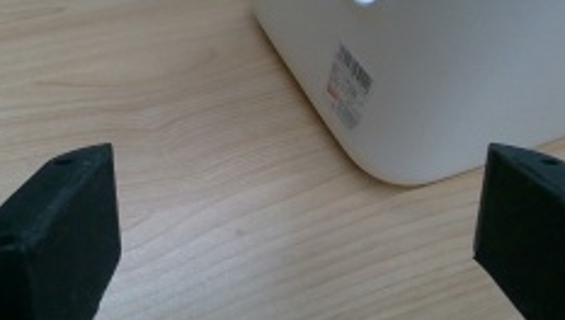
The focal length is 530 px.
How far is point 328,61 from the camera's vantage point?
247 millimetres

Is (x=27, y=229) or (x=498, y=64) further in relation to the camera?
(x=498, y=64)

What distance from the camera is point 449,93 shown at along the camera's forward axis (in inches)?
7.96

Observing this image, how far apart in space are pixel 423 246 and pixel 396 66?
0.301ft

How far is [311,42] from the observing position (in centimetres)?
25.6

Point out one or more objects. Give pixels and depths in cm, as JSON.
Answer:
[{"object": "bin", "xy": [510, 13], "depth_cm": 17.0}]

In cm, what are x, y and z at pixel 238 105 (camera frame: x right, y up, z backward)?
(-2.4, 2.9, -28.3)

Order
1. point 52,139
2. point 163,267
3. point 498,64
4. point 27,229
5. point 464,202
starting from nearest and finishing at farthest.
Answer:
point 27,229, point 498,64, point 163,267, point 52,139, point 464,202

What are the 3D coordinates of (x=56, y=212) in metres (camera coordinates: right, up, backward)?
(-0.031, -0.007, -0.071)

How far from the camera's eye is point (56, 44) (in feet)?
0.939

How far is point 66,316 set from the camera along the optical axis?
0.074 metres

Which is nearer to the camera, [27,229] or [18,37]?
[27,229]

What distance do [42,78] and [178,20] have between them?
0.088 m

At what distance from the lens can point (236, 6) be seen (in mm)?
331

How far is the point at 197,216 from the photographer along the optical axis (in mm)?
239

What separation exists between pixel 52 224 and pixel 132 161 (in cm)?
18.6

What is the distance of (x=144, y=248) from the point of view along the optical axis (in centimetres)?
22.5

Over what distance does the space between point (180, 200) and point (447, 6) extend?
0.140 m
